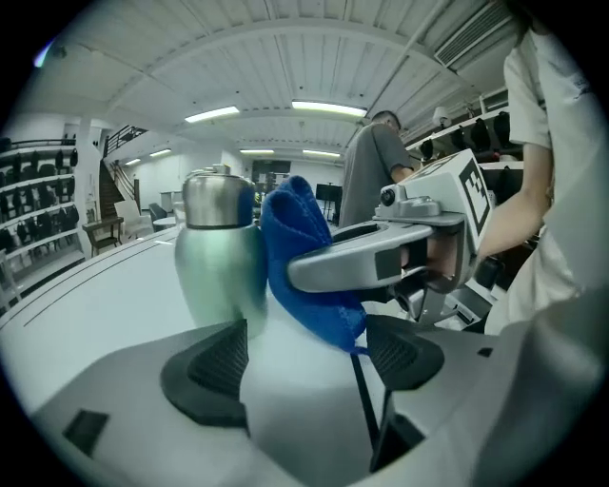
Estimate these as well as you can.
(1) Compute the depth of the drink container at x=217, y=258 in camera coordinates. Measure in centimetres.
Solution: Roughly 8.2 centimetres.
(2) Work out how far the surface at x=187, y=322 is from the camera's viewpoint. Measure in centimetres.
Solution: Roughly 11.4 centimetres.
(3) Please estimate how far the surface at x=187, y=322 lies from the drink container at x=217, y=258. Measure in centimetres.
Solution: Roughly 10.5 centimetres.
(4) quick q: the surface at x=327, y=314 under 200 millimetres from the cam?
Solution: Yes.
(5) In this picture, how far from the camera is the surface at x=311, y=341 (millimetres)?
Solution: Roughly 123 millimetres.
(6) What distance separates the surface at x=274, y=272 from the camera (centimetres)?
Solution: Roughly 10.1 centimetres.
